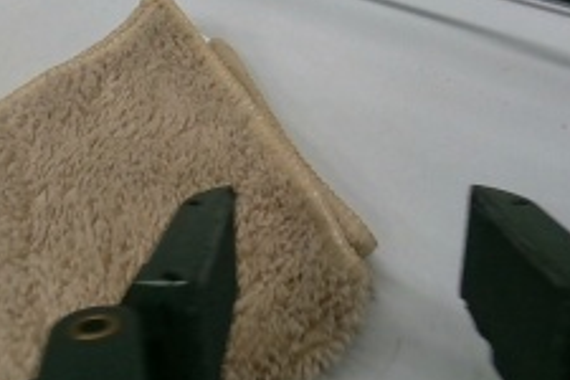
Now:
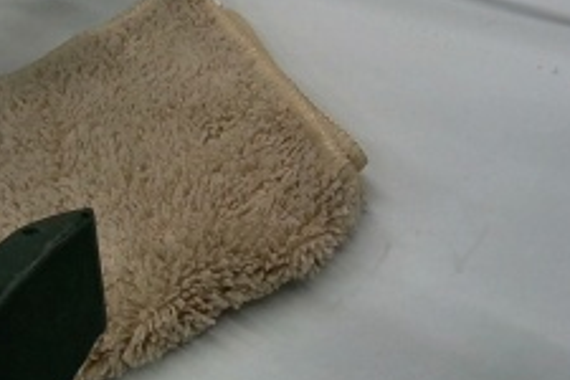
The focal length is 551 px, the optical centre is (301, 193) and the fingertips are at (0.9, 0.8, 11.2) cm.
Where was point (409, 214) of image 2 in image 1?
[422, 302]
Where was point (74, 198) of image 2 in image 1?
[45, 284]
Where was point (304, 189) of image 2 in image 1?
[308, 286]
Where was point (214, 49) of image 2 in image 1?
[202, 98]
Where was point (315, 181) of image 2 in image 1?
[321, 281]
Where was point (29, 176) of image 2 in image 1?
out of view
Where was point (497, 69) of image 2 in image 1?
[518, 126]
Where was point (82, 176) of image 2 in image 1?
[54, 254]
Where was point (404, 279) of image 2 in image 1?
out of view
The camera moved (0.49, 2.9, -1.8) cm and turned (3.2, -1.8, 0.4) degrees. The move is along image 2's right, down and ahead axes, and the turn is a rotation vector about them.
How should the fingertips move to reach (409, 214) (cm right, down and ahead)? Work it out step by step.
In image 1: (422, 302)
Lens distortion: small
With the camera's turn undone = (422, 302) rotated by (-3.2, 1.8, -0.4) degrees = (443, 334)
Parallax in y = 334 - 214 = 120 px
Pixels from centre = 334 - 193 = 141 px
Depth = (focal length * move down - pixels from centre * move ahead) / parallax = (551 * 2.9 - 141 * (-1.8)) / 120 = (1597.9 - (-253.8)) / 120 = 1851.7 / 120 = 15.4 cm
Right of the camera = (x - centre x) * depth / focal length = (409 - 301) * 15.4 / 551 = 3.0 cm
Down from the camera = (y - centre y) * depth / focal length = (214 - 193) * 15.4 / 551 = 0.6 cm
From the fingertips = (right, down, depth) - fingertips = (3.0, 0.6, 15.4) - (0.9, 0.8, 11.2) = (2.1, -0.2, 4.2) cm
Between the fingers? no
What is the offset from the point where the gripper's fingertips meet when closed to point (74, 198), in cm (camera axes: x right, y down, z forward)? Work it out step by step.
In image 1: (45, 284)
Lens distortion: small
With the camera's turn undone = (45, 284) rotated by (-3.2, 1.8, -0.4) degrees = (64, 316)
Parallax in y = 316 - 198 = 118 px
Pixels from centre = 316 - 193 = 123 px
Depth = (focal length * move down - pixels from centre * move ahead) / parallax = (551 * 2.9 - 123 * (-1.8)) / 118 = (1597.9 - (-221.4)) / 118 = 1819.3 / 118 = 15.4 cm
Right of the camera = (x - centre x) * depth / focal length = (74 - 301) * 15.4 / 551 = -6.3 cm
Down from the camera = (y - centre y) * depth / focal length = (198 - 193) * 15.4 / 551 = 0.1 cm
From the fingertips = (right, down, depth) - fingertips = (-6.3, 0.1, 15.4) - (0.9, 0.8, 11.2) = (-7.2, -0.7, 4.2) cm
Between the fingers? no
